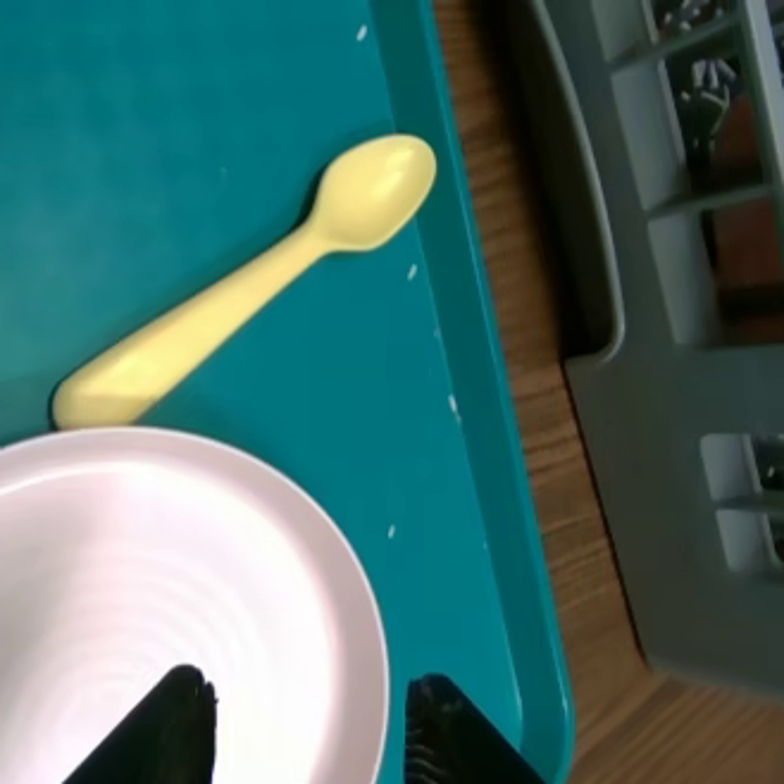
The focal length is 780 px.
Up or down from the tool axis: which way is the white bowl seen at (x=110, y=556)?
Down.
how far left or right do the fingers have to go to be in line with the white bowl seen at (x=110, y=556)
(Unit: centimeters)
Left: 6.1 centimeters.
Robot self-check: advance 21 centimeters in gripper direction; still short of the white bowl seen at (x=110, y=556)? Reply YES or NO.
NO.
